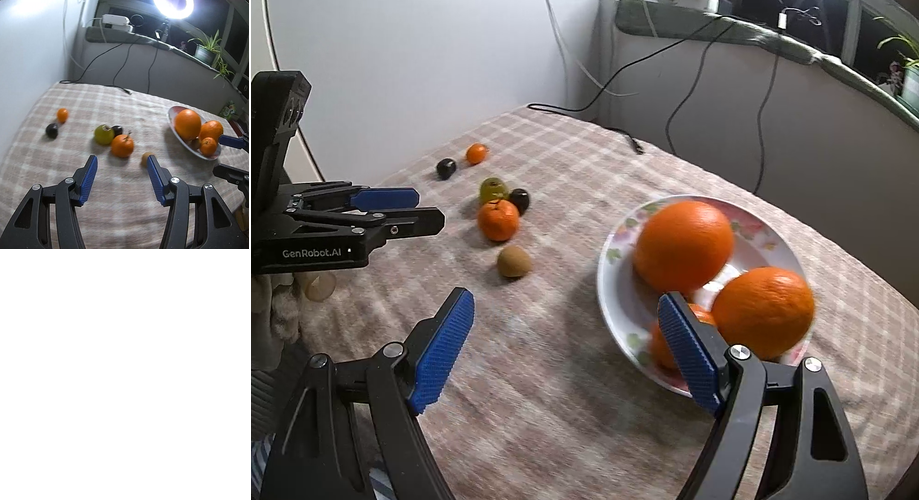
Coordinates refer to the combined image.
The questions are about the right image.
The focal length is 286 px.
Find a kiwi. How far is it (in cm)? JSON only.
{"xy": [513, 260], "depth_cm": 21.6}
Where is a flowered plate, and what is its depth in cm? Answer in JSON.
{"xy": [769, 241], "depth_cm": 20.4}
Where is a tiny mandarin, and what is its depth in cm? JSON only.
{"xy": [475, 153], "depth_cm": 33.8}
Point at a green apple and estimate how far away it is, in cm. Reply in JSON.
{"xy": [494, 189], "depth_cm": 26.8}
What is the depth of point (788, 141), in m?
0.411
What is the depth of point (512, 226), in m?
0.247
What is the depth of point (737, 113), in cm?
46.0
